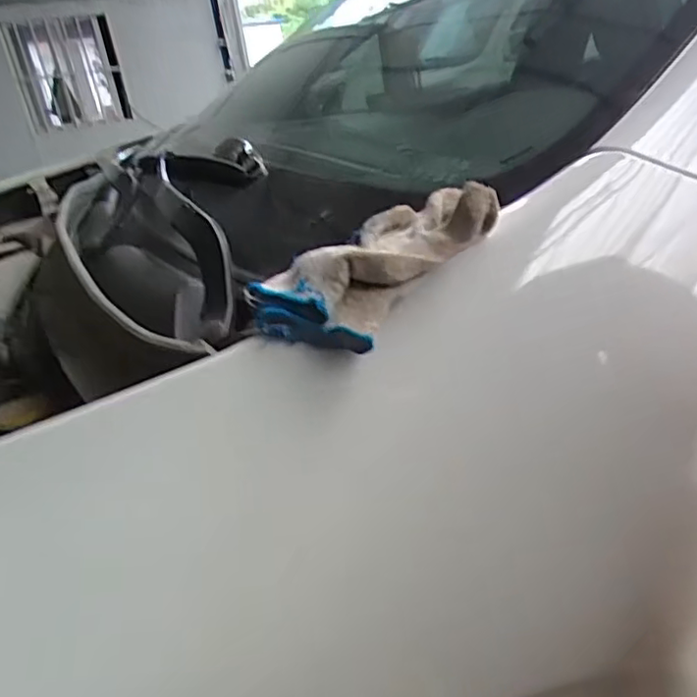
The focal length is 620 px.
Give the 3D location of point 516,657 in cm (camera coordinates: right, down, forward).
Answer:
(10.7, 19.5, 39.2)

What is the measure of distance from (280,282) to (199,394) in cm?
8.5

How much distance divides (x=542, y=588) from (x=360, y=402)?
0.176m

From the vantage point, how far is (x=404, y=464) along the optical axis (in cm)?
41.1

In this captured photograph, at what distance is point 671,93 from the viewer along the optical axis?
0.451 m

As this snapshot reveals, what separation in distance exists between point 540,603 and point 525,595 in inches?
0.44

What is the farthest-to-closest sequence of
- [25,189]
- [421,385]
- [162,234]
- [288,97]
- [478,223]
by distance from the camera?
1. [288,97]
2. [25,189]
3. [162,234]
4. [421,385]
5. [478,223]

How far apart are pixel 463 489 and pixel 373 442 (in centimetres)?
7.2

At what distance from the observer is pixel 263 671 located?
375 mm

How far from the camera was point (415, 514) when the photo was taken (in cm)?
41.2

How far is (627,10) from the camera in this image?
3.696ft

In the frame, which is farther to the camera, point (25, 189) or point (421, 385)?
point (25, 189)

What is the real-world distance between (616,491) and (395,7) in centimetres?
140.3

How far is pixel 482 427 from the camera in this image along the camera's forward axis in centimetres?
42.3

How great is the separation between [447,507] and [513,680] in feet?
0.362

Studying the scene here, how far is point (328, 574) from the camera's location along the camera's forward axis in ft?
1.299

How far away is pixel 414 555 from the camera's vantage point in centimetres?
40.8

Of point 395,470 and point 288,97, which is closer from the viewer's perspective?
point 395,470

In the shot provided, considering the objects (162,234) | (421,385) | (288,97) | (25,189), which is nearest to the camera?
(421,385)

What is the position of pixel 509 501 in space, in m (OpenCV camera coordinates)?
(0.111, 0.105, 0.424)

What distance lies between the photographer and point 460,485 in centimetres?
41.9

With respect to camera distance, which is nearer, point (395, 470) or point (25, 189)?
point (395, 470)

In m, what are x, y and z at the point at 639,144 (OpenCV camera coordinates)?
(0.214, -0.150, 0.438)
